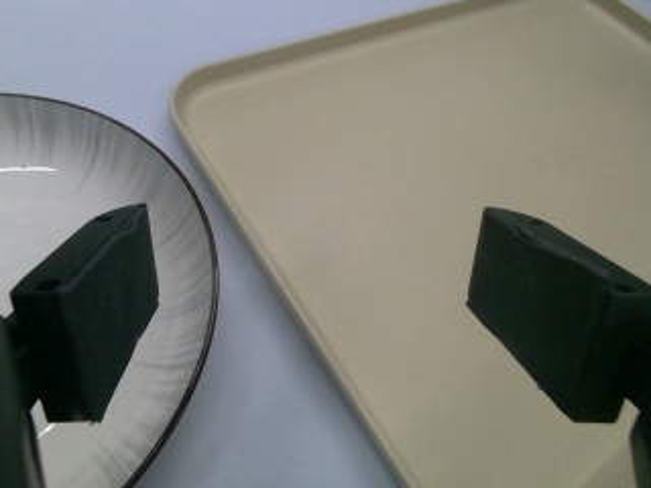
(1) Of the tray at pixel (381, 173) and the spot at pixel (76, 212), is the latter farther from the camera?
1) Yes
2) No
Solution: 2) No
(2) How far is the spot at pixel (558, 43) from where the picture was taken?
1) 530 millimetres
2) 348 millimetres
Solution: 2) 348 millimetres
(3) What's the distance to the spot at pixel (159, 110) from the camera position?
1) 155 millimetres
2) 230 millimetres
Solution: 2) 230 millimetres
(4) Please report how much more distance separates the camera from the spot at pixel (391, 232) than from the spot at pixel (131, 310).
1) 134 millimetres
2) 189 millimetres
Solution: 1) 134 millimetres
